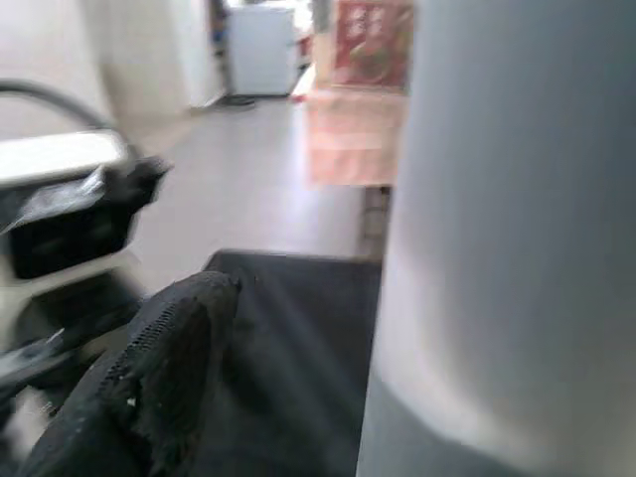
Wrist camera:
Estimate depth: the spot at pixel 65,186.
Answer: Close to 12.8 centimetres.
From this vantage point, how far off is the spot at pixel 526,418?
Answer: About 6.1 centimetres.
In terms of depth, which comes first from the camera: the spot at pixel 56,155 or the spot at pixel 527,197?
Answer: The spot at pixel 527,197.
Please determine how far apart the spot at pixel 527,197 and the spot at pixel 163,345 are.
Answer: About 6.0 centimetres, straight-line.
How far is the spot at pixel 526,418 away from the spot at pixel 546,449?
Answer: roughly 0.8 centimetres
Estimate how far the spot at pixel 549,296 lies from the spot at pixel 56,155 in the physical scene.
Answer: approx 14.3 centimetres
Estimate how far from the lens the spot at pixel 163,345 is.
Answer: Close to 6.8 centimetres.
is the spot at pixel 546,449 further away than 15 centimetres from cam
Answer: no
